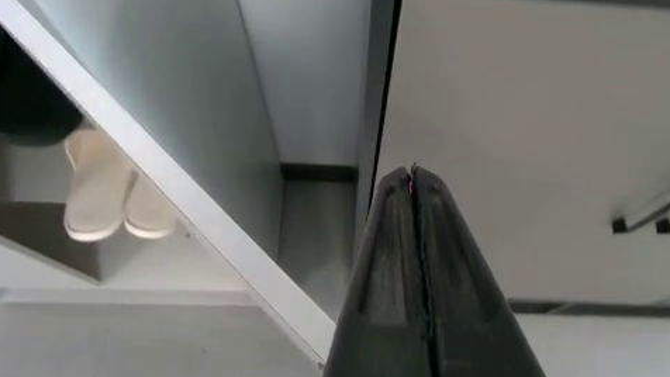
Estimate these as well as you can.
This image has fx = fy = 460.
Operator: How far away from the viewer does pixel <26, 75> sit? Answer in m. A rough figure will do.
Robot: 0.47m
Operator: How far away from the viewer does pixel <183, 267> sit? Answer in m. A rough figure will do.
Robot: 0.93m
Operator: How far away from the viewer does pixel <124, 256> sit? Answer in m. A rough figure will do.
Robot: 0.94m
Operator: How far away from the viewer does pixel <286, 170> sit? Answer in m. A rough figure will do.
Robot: 1.17m
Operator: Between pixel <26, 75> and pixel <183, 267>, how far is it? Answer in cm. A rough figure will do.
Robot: 53cm
